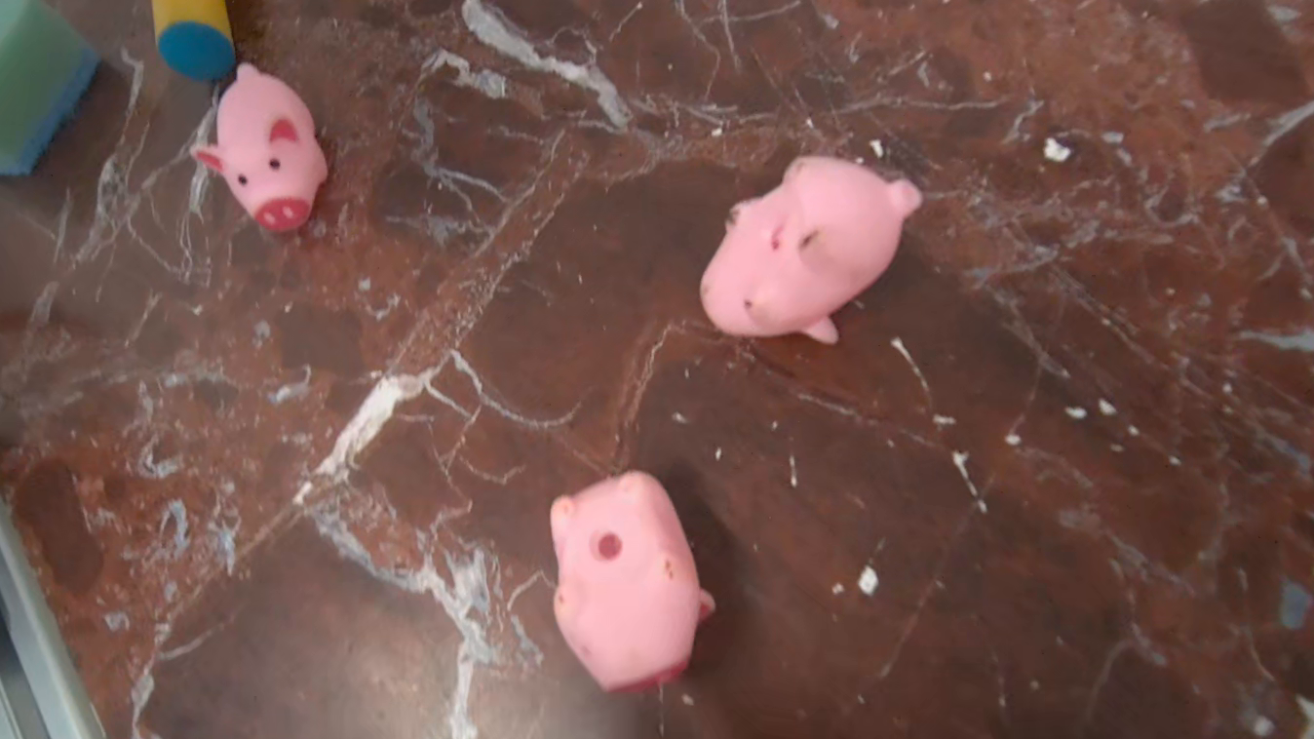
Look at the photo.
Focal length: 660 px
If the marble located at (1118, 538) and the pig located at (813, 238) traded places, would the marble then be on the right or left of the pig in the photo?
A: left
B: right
A
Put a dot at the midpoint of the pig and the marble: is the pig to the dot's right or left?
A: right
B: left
B
